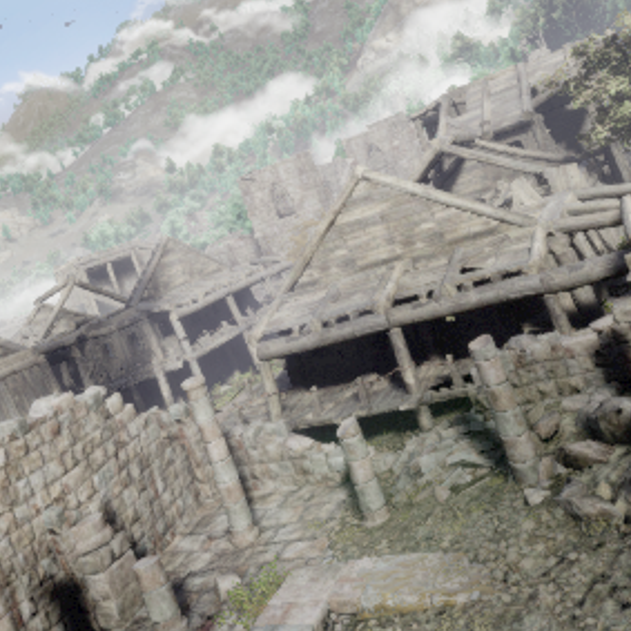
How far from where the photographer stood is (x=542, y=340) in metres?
16.9

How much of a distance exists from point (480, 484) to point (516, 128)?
25.2 meters

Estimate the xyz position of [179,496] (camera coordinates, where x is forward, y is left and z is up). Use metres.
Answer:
(20.17, 3.79, -4.70)

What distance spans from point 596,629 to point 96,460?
36.7ft

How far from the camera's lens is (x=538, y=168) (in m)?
28.8

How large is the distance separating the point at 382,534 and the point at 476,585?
331 cm

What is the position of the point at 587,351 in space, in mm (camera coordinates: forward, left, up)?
(16528, -5740, -590)

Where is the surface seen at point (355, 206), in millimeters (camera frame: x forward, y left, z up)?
(22466, -1181, 3542)

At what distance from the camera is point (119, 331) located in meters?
38.5

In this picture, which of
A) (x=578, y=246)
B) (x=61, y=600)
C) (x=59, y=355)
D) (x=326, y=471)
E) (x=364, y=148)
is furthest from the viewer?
(x=364, y=148)

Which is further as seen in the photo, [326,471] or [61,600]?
[326,471]

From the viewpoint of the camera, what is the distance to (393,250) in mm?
22479

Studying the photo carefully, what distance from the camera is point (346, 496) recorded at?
18852 millimetres

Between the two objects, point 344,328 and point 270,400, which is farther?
point 270,400

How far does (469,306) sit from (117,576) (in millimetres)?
10668

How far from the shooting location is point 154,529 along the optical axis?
19.0 m

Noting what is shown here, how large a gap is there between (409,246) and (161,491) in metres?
10.00

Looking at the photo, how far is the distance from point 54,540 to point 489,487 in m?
9.17

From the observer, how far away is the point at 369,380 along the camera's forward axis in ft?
74.6

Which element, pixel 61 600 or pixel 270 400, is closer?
pixel 61 600

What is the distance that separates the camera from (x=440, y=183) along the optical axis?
35.1 meters

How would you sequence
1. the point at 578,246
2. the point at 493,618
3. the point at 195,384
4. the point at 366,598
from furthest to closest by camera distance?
the point at 578,246 → the point at 195,384 → the point at 366,598 → the point at 493,618

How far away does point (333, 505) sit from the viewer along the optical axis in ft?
61.0
